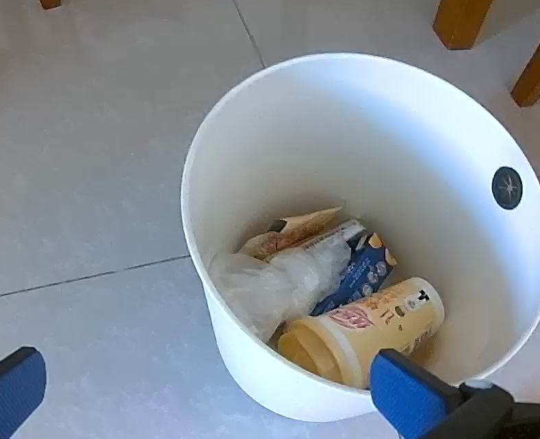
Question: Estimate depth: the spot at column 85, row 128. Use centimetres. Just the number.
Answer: 67.6

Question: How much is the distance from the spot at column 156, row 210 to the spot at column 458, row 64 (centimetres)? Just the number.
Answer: 55.2

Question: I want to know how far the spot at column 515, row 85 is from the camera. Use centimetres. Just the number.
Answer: 78.9

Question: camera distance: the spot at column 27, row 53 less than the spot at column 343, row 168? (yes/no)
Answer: No.

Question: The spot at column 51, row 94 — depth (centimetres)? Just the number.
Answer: 70.4

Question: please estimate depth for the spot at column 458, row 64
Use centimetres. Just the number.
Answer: 79.7

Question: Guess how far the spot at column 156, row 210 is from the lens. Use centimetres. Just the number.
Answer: 62.2

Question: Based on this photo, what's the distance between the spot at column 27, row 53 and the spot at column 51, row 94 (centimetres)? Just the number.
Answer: 12.0

